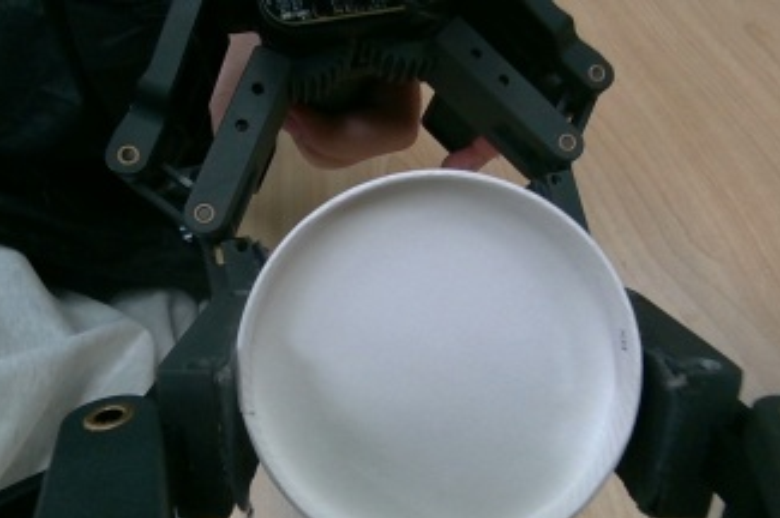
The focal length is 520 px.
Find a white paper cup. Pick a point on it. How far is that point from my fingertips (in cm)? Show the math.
Where the fingertips would meet: at (421, 317), depth ≈ 11.2 cm
White paper cup: at (440, 339), depth ≈ 7.6 cm
Ahead = object depth - fingertip depth = 7.6 - 11.2 = -3.6 cm
Right of the fingertips ≈ 0.0 cm
Down from the fingertips ≈ 0.1 cm
Distance = sqrt(ahead^2 + right^2 + down^2) = sqrt((-3.6)^2 + 0.0^2 + 0.1^2) = 3.6 cm
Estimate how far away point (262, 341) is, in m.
0.08
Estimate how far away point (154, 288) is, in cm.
35.6
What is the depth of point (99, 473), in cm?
5.8
